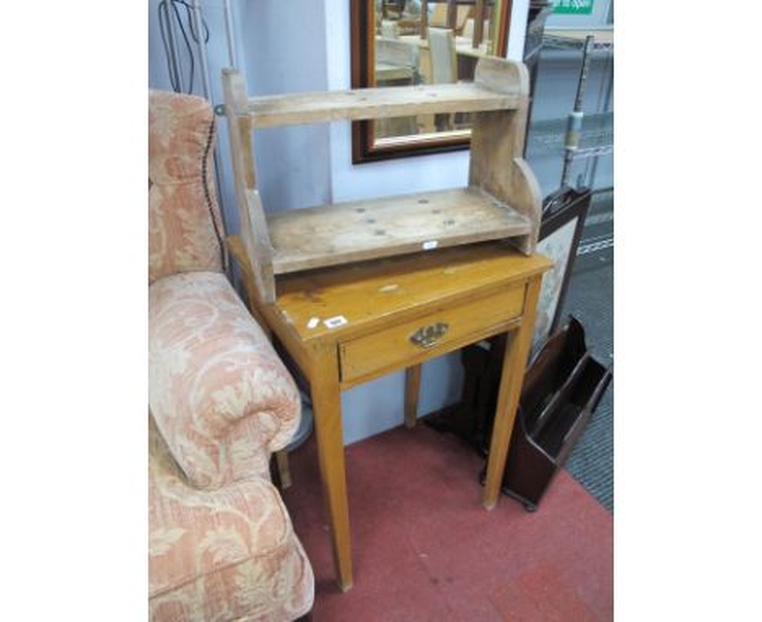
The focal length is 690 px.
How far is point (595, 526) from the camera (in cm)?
193.2
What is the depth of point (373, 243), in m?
1.449
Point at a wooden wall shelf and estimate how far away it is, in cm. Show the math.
Position in the image: (402, 214)
Opposite edges: (236, 197), (520, 155)
Apparent span = √((520 - 236)² + (197 - 155)²) = 287 px
Real span ≈ 62.1 cm
Distance = focal length × real span / apparent span = 690 × 62.1 / 287 = 149.3 cm
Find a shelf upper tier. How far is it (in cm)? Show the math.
Position in the image: (375, 103)
Opposite edges: (248, 109), (518, 96)
Apparent span = √((518 - 248)² + (109 - 96)²) = 270 px
Real span ≈ 54.1 cm
Distance = focal length × real span / apparent span = 690 × 54.1 / 270 = 138.3 cm
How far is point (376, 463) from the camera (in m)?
2.163
